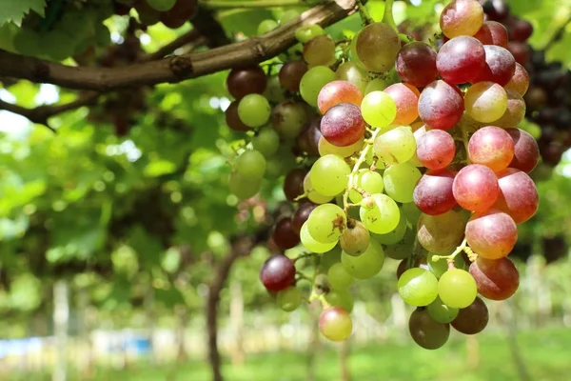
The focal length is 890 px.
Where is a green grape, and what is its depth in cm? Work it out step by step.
Position in the image: (364, 262)
Edges: (344, 269), (383, 253)
Apparent size = sqrt((383 - 344)**2 + (269 - 253)**2) = 42 px
True size ~ 1.9 cm
Depth = focal length * true size / apparent size = 890 * 1.9 / 42 = 40.3 cm
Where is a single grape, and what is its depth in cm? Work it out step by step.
Position in the image: (277, 273)
Edges: (265, 288), (288, 258)
Apparent size = sqrt((288 - 265)**2 + (288 - 258)**2) = 38 px
True size ~ 1.8 cm
Depth = focal length * true size / apparent size = 890 * 1.8 / 38 = 42.2 cm
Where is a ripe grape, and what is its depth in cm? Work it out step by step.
Position in the image: (491, 233)
Edges: (466, 229), (517, 238)
Apparent size = sqrt((517 - 466)**2 + (238 - 229)**2) = 52 px
True size ~ 1.9 cm
Depth = focal length * true size / apparent size = 890 * 1.9 / 52 = 32.5 cm
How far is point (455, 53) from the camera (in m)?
0.35
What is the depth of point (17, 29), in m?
0.47
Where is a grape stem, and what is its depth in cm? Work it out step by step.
Position in the image: (357, 169)
Edges: (345, 212), (377, 129)
Apparent size = sqrt((377 - 345)**2 + (212 - 129)**2) = 89 px
True size ~ 3.6 cm
Depth = focal length * true size / apparent size = 890 * 3.6 / 89 = 36.0 cm
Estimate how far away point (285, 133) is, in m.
0.46
